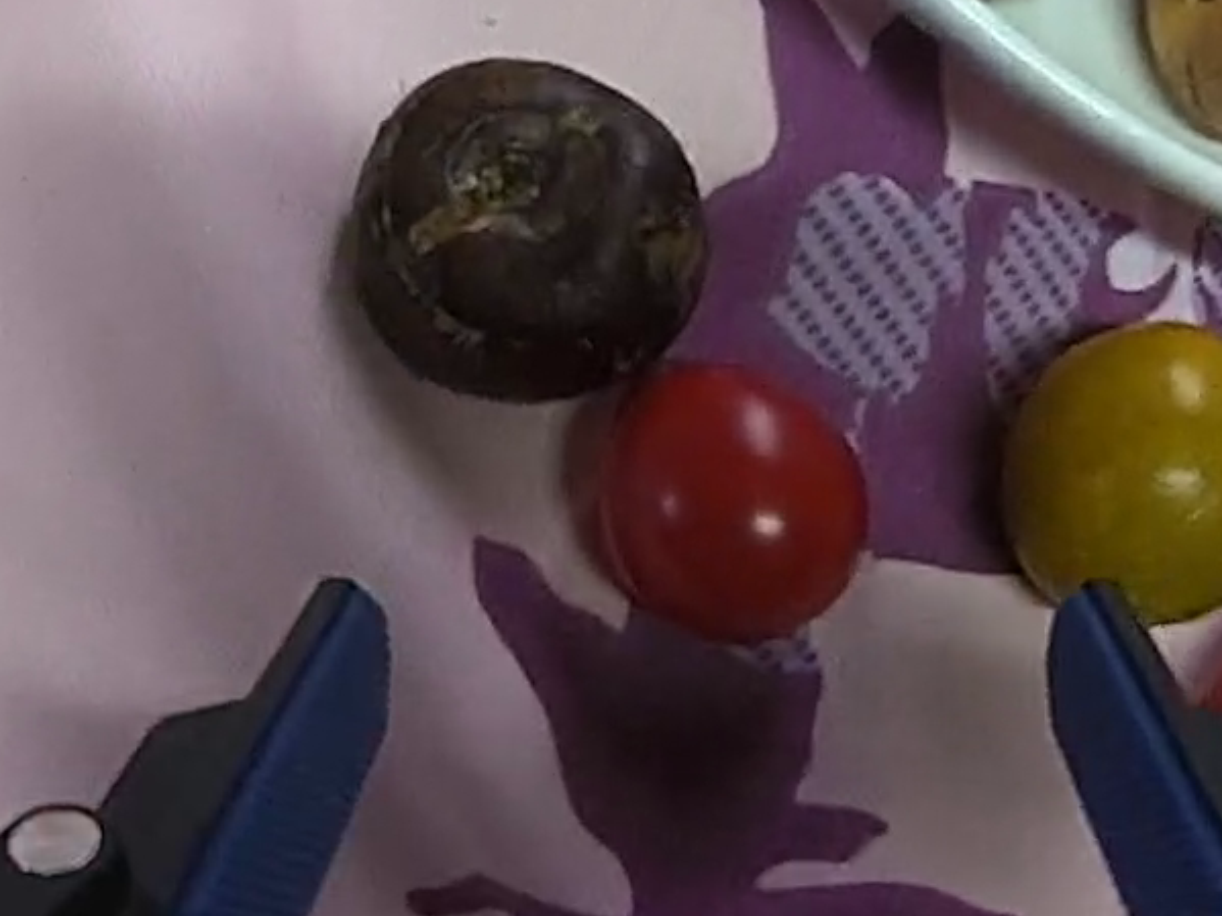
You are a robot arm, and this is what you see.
The dark purple fruit at [531, 225] measures 4.1 cm across.
The depth of the dark purple fruit at [531, 225] is 14.1 cm.
